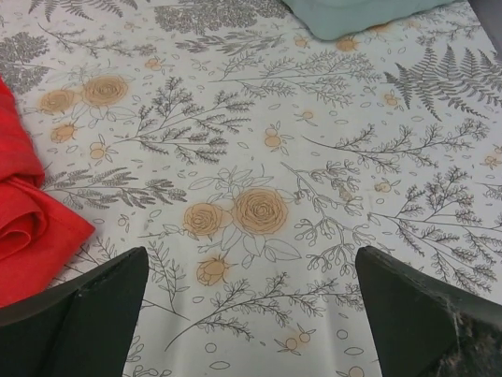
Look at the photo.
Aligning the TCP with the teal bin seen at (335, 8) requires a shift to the right.
